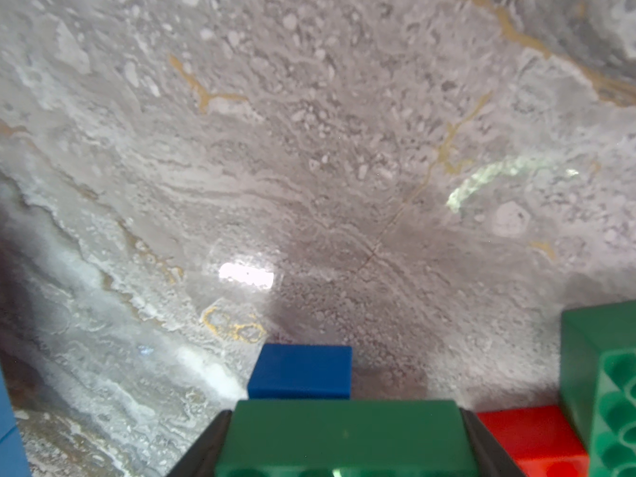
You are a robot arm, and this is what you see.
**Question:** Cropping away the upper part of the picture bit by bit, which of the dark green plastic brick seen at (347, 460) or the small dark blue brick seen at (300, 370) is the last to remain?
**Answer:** the dark green plastic brick

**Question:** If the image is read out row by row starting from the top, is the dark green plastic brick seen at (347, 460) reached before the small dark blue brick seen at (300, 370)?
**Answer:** no

